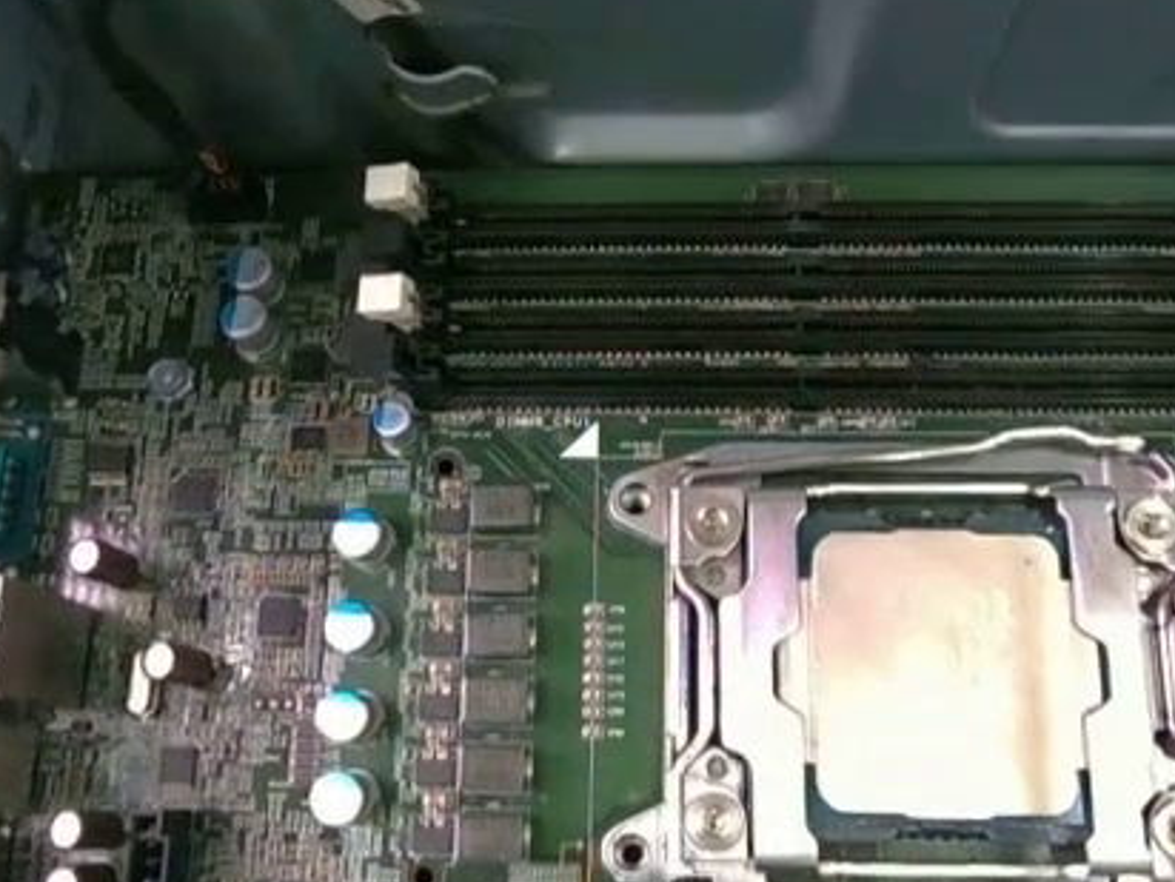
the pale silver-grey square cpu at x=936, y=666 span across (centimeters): 4
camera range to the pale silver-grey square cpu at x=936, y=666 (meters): 0.17
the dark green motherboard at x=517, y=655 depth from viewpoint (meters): 0.18
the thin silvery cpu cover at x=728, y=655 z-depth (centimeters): 18
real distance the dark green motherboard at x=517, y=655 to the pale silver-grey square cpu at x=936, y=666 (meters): 0.06
